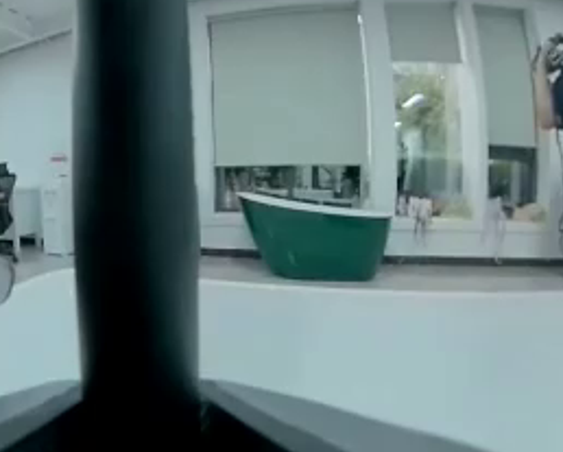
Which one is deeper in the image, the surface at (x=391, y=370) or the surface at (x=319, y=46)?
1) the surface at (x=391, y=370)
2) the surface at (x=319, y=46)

2)

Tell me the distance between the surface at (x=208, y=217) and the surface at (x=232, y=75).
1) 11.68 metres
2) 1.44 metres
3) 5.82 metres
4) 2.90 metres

2)

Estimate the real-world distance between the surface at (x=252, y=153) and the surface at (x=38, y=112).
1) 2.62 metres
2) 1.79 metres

1)

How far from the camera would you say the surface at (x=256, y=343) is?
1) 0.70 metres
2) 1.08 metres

1)

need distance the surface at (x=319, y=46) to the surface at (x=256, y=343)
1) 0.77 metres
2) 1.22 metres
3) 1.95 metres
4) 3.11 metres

4)

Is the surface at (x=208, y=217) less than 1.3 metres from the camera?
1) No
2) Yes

1)

